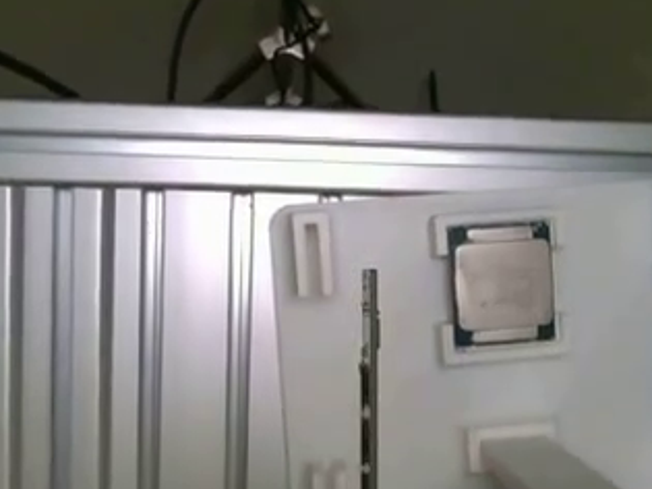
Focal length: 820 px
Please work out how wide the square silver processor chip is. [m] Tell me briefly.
Probably around 0.043 m.
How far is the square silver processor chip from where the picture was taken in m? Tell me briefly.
Approximately 0.352 m.
